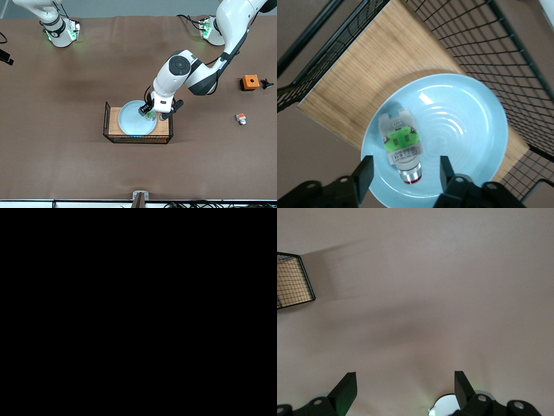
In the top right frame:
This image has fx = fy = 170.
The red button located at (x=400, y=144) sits 2.5 cm from the gripper's fingertips.
